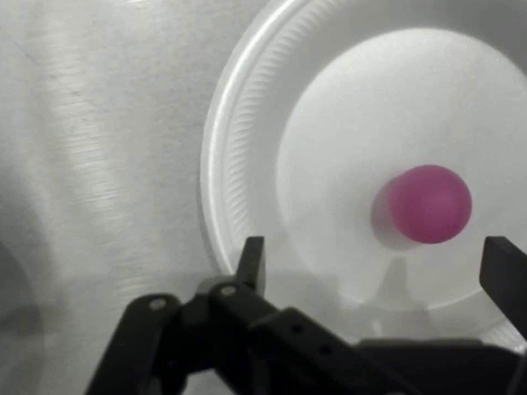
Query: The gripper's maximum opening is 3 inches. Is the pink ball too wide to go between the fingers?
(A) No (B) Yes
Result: (A) No
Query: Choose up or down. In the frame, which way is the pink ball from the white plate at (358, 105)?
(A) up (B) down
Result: (B) down
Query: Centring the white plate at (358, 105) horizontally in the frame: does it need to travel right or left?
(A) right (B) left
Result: (B) left
